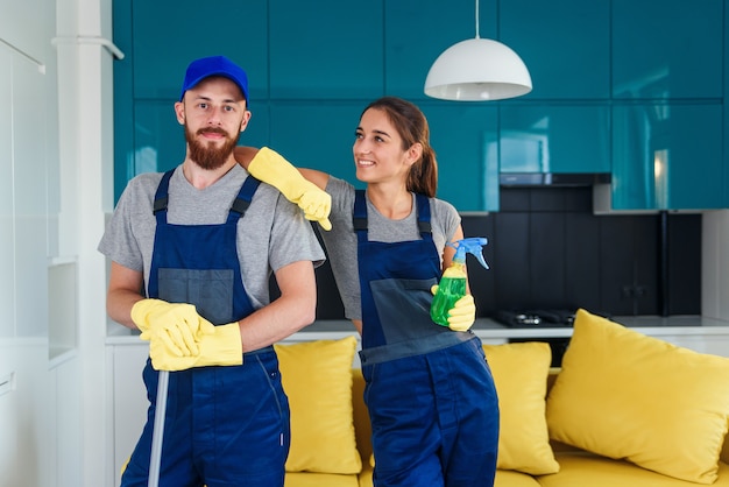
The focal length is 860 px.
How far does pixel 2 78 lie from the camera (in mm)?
2668

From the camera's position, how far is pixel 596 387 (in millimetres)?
3076

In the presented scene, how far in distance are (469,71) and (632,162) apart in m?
1.60

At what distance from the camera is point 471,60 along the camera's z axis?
2.87 meters

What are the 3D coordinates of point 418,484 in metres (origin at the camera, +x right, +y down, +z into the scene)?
(0.13, 0.60, 2.14)

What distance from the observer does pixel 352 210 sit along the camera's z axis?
231cm

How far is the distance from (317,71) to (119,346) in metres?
1.54

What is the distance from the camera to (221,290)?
1.91 metres

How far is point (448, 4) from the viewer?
4.06 metres

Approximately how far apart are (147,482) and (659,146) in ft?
10.2

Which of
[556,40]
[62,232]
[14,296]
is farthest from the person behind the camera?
[556,40]

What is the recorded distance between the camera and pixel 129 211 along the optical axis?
201 cm

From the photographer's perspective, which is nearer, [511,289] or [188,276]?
[188,276]

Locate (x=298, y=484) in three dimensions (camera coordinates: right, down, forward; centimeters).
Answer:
(-22, 82, 292)

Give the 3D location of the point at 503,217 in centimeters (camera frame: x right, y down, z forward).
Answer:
(73, -14, 450)

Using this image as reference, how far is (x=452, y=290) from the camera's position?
2180 mm

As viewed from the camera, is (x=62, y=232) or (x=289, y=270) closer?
(x=289, y=270)

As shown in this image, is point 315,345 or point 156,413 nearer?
point 156,413

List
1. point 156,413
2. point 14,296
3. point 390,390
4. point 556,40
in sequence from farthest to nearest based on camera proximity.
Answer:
point 556,40
point 14,296
point 390,390
point 156,413

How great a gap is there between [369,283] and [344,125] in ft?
6.26

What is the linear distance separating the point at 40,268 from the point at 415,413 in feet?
5.06

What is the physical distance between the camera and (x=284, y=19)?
4020 millimetres

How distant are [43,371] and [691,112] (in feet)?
10.2
